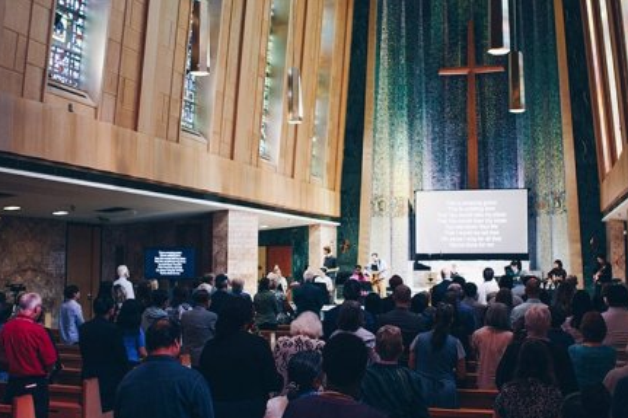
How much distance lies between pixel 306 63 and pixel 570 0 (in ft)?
21.6

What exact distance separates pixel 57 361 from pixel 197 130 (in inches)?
296

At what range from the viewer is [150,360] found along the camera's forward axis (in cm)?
326

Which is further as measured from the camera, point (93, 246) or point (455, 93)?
point (455, 93)

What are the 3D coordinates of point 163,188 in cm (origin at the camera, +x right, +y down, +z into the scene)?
(-238, -32, 1159)

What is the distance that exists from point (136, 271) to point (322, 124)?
6.13 metres

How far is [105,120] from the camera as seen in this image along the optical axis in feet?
33.7

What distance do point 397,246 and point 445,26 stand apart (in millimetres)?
6743

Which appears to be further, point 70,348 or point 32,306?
point 70,348

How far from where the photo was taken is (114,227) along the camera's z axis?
55.1 ft

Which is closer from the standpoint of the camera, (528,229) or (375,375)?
(375,375)

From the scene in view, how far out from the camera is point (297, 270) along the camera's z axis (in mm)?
19269

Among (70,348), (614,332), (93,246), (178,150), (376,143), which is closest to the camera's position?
(614,332)

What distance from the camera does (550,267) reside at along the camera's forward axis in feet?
62.2

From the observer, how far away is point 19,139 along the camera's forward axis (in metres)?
8.46

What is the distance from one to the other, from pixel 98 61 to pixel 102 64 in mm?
81

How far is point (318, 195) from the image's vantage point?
1818 cm

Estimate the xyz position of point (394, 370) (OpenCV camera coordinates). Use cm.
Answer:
(38, 77, 336)

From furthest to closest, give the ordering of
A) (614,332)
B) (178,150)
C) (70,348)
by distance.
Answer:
(178,150), (70,348), (614,332)

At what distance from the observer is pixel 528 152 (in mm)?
19744

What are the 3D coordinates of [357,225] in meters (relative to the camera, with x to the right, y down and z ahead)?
(1.20, 0.44, 19.54)

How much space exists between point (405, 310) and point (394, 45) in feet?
52.6

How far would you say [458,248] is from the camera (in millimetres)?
17493
